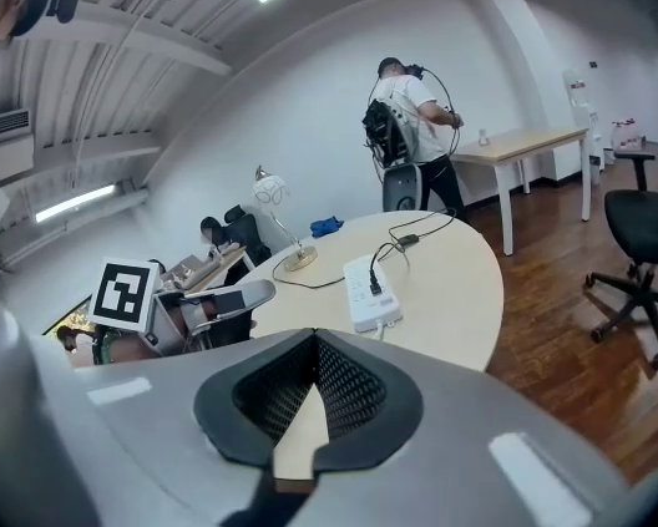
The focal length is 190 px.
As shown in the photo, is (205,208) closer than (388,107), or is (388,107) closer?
(388,107)

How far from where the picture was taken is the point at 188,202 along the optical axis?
7.195 ft

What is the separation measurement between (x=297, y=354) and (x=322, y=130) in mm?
1978

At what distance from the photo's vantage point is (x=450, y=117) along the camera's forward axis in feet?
2.501

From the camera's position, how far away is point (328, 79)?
50.89 inches

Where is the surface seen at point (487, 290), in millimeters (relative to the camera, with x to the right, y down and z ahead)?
(262, 51, 262)

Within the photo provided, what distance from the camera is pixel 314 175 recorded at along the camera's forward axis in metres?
1.772

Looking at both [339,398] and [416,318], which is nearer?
[339,398]

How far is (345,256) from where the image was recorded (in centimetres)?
60.5

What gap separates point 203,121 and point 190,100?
0.396 m

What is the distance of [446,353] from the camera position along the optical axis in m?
0.223

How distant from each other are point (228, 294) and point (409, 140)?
3.898 ft

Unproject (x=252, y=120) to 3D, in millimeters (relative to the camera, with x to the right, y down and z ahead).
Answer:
(-820, -1530, 1584)

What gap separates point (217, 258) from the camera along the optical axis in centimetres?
145.1

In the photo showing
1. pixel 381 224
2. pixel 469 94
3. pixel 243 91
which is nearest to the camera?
pixel 381 224

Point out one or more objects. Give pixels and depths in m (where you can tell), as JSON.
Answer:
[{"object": "strip", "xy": [367, 292], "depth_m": 0.368}, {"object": "lamp", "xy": [279, 223]}]

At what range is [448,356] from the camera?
0.714ft

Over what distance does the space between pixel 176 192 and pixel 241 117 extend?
5.032 ft
